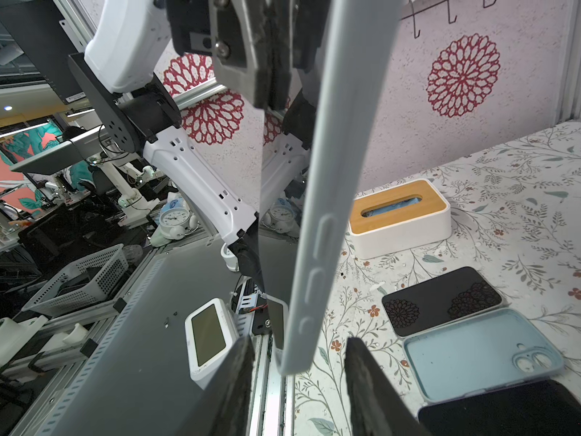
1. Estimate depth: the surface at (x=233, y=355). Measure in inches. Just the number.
3.2
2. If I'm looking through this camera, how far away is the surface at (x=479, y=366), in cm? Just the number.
28.0
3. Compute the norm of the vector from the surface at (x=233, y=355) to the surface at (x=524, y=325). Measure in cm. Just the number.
38.1
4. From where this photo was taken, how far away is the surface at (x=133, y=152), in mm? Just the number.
354
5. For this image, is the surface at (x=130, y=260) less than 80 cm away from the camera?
nope
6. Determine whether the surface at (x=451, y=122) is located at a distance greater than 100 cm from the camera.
nope
